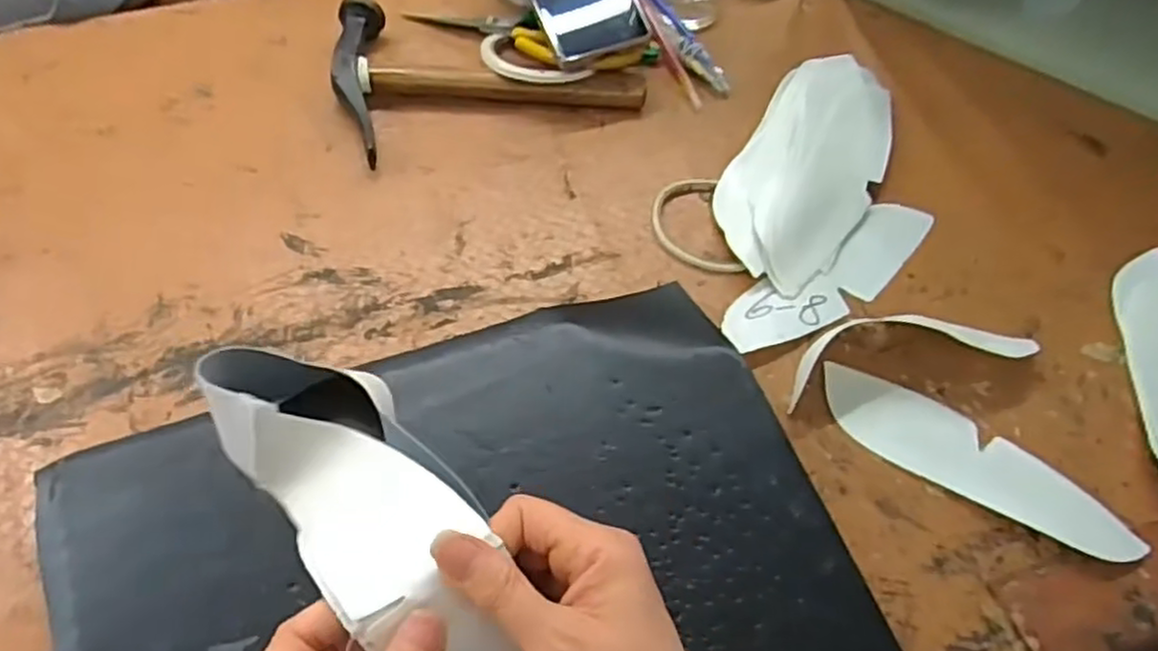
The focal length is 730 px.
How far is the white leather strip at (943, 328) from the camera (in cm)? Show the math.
Opposite edges: (788, 403), (1039, 345)
True size ≈ 16.9 cm
Size in the image = sqrt((1039 - 788)^2 + (403 - 345)^2) = 258 px
Depth = focal length * true size / size in the image = 730 * 16.9 / 258 = 47.8 cm
